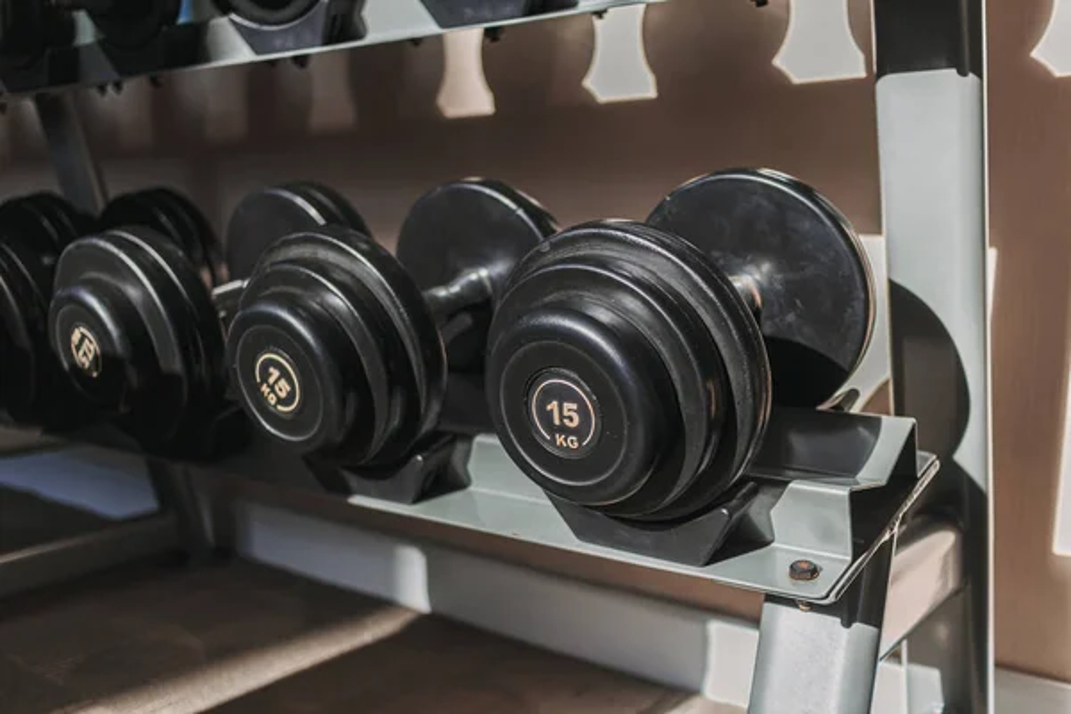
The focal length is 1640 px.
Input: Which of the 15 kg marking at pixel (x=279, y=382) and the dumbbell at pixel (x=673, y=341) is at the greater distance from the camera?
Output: the 15 kg marking
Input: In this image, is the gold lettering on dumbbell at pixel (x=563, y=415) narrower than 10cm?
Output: yes
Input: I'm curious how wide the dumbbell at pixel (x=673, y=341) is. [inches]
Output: about 6.3in
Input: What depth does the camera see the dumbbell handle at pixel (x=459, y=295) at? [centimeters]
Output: about 113.6cm
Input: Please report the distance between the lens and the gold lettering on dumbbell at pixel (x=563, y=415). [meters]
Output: about 0.934m
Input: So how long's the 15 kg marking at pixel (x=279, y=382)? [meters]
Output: about 0.043m
